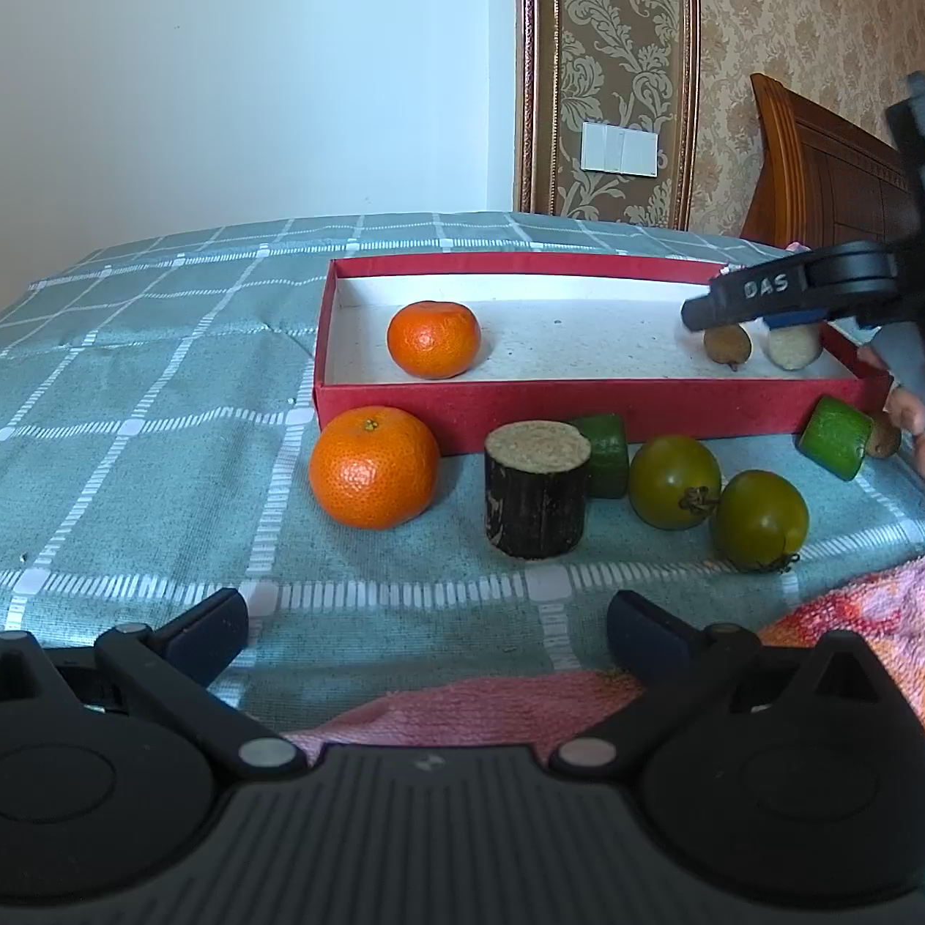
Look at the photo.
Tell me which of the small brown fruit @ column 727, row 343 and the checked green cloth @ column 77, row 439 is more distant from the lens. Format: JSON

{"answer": "small brown fruit"}

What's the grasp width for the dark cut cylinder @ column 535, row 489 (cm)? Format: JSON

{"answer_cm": 3.2}

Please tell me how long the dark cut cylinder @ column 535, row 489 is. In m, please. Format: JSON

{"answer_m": 0.046}

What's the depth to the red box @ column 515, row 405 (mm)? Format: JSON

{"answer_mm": 204}

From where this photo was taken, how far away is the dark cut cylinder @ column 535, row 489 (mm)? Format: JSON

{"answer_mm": 160}

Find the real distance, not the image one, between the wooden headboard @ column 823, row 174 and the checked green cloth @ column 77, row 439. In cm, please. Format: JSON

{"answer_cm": 149.8}

